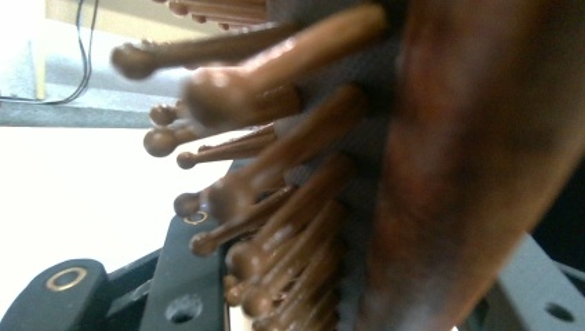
From the camera, pixel (126, 91) is more distant than pixel (113, 13) by 28.8 centimetres.
From the camera, pixel (87, 62) is more distant than pixel (94, 246) by 100.8 centimetres.
From the camera, pixel (46, 83) is more distant than pixel (3, 235) by 101.5 centimetres.
